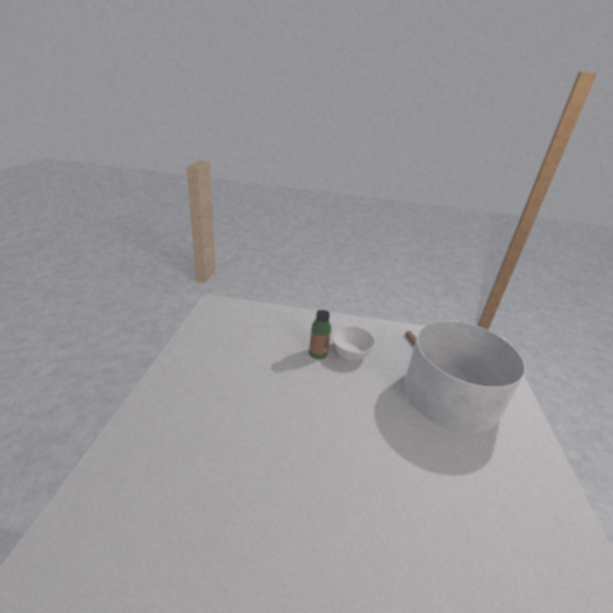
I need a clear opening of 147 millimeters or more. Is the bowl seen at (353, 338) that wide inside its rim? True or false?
false

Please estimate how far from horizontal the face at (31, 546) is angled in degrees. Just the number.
0

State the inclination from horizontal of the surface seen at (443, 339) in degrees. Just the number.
90

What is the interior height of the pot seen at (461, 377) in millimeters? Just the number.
116

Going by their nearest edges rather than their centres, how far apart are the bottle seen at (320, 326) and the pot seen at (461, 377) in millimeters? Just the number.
175

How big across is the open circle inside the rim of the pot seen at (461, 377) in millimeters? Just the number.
195

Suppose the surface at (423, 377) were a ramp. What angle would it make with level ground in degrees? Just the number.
90

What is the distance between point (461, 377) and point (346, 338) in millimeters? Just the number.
266

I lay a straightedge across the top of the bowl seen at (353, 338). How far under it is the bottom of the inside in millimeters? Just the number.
37

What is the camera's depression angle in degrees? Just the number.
32

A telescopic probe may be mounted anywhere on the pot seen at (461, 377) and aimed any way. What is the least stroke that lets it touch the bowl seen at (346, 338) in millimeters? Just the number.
83

